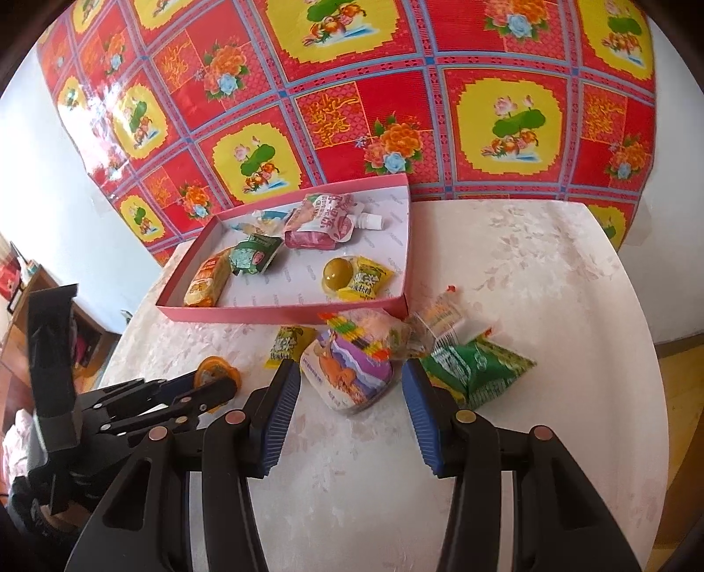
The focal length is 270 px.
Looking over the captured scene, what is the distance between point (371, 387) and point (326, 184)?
0.241 meters

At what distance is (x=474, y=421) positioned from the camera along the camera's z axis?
0.071m

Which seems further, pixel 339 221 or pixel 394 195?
pixel 394 195

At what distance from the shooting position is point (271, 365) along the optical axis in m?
0.191

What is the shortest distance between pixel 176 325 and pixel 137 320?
106 mm

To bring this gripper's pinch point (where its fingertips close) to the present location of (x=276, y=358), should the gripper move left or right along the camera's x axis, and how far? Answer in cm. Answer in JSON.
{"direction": "left", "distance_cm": 5.7}

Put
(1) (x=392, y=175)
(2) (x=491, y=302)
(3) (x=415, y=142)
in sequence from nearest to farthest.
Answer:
(2) (x=491, y=302) < (3) (x=415, y=142) < (1) (x=392, y=175)

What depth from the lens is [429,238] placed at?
247 millimetres

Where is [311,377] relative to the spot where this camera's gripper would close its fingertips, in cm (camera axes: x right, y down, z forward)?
(-2.8, 1.8, 4.2)

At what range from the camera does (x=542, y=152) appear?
8.04 inches

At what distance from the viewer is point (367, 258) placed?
232 mm

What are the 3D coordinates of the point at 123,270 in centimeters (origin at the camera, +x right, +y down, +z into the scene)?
(-67.2, -7.2, 57.7)

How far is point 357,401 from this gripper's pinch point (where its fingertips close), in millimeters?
36

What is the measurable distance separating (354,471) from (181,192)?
0.419m

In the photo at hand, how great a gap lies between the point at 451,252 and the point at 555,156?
0.173m

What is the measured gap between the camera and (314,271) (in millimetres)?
257

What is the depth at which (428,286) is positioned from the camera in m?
0.211

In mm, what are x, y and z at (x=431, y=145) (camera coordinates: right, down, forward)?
(81, -155, 241)

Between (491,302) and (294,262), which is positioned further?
(294,262)

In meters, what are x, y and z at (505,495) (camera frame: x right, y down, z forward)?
(0.086, 0.113, 0.102)

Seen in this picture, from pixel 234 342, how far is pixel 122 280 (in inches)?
29.50

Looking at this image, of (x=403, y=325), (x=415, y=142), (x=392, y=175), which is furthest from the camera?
(x=392, y=175)

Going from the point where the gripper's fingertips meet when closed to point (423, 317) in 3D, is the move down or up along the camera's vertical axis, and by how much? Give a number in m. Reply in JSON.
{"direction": "up", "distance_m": 0.022}

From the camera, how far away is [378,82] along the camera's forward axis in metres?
0.196

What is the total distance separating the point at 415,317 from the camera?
0.176m

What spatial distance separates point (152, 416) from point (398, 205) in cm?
29.6

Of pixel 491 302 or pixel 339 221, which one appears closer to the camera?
pixel 491 302
